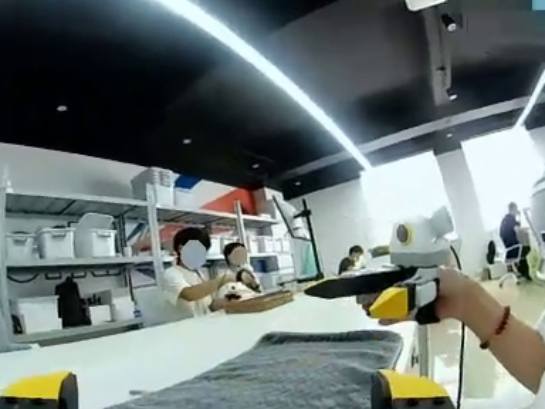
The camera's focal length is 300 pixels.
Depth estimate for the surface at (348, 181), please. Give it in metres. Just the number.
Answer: 6.423
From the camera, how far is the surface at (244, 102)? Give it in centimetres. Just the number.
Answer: 340.1
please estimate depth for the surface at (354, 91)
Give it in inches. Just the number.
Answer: 144.5
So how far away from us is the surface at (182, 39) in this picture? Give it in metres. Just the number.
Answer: 2.255
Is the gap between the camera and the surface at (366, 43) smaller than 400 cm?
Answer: yes
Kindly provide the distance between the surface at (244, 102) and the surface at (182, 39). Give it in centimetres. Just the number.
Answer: 124.8
